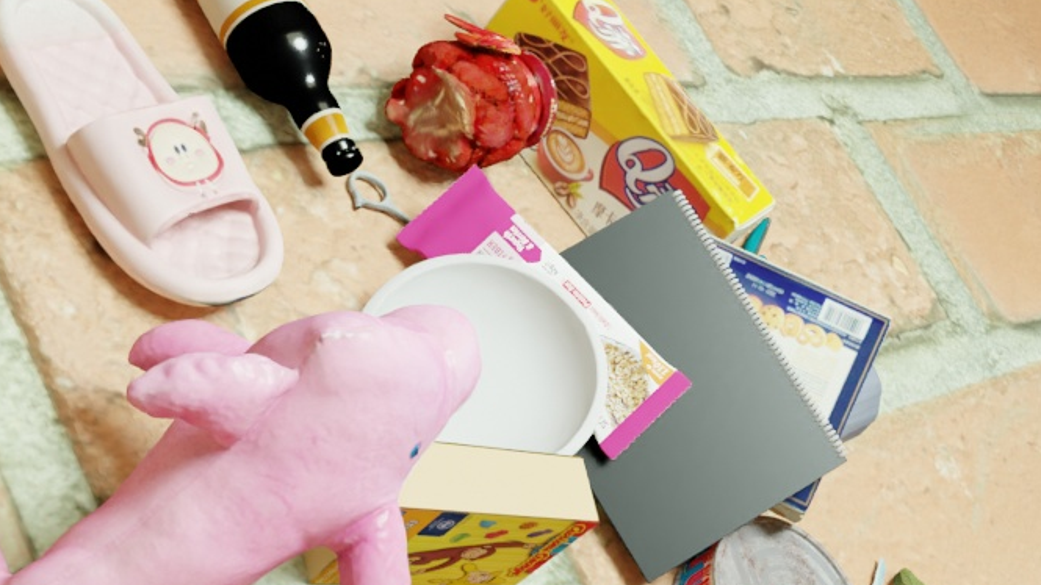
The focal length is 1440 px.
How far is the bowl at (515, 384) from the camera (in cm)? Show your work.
Opposite edges: (364, 312), (580, 312)
Actual span ≈ 12.7 cm
Span in pixels = 580 − 364 = 216 px
Depth = focal length × actual span / span in pixels = 1440 × 12.7 / 216 = 84.7 cm
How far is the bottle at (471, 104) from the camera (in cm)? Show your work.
Opposite edges: (413, 58), (539, 142)
Actual span ≈ 10.1 cm
Span in pixels = √((539 − 413)² + (142 − 58)²) = 151 px
Depth = focal length × actual span / span in pixels = 1440 × 10.1 / 151 = 96.3 cm
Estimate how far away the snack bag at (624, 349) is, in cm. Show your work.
Opposite edges: (435, 201), (652, 424)
Actual span ≈ 19.3 cm
Span in pixels = √((652 − 435)² + (424 − 201)²) = 311 px
Depth = focal length × actual span / span in pixels = 1440 × 19.3 / 311 = 89.4 cm
